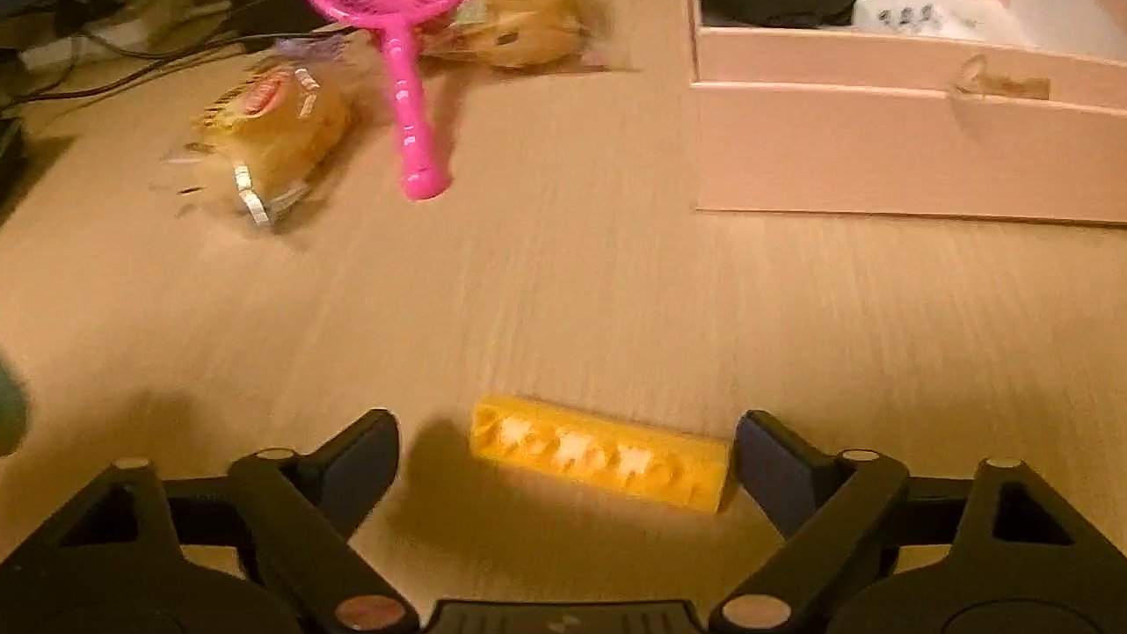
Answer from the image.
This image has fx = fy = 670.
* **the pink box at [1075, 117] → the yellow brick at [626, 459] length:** 18 centimeters.
